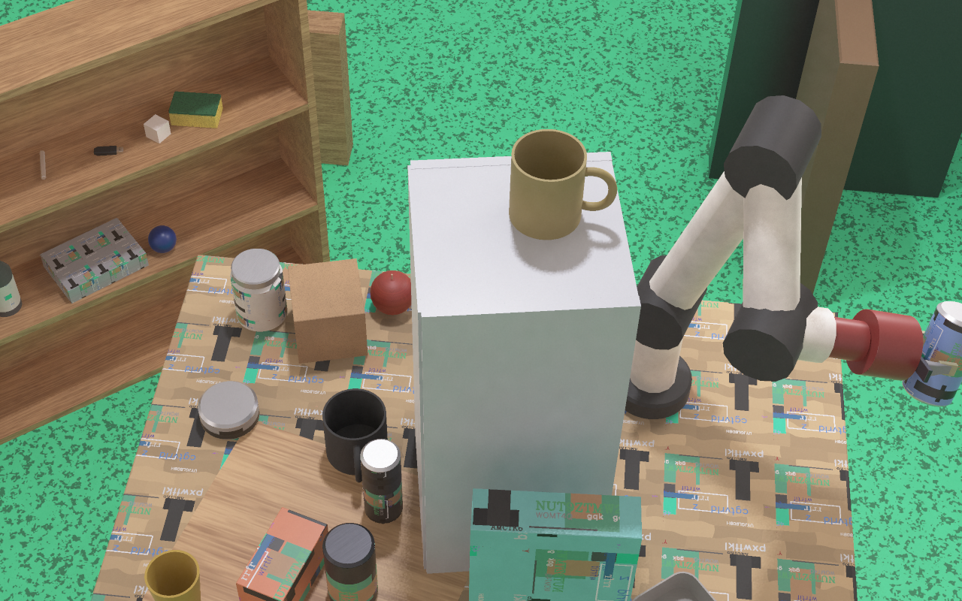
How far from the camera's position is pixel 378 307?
224.1 cm

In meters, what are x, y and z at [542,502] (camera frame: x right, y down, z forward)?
(0.070, 0.233, 1.698)

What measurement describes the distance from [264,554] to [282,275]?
1.523ft

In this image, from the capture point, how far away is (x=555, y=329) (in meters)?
1.602

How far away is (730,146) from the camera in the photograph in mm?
3530

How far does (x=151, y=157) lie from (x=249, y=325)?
70.5cm

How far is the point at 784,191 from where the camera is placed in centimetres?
172.8

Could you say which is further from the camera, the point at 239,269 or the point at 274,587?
the point at 239,269

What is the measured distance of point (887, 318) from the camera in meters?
1.817

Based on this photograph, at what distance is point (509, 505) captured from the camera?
1695 mm

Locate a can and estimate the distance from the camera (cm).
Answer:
(350, 563), 184.6 cm

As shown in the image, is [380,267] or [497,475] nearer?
[497,475]

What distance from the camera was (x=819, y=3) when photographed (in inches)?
122.66

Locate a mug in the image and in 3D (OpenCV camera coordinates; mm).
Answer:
(352, 423), at (-185, 177, 2125)

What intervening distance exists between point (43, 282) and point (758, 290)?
1.706m

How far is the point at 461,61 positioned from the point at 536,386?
7.641 ft

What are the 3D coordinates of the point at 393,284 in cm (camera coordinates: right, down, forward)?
(-13.2, -2.4, 222.6)

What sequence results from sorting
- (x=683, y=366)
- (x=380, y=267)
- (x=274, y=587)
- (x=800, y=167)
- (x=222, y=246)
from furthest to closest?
(x=380, y=267) → (x=222, y=246) → (x=683, y=366) → (x=274, y=587) → (x=800, y=167)

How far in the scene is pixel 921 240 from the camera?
137.67 inches
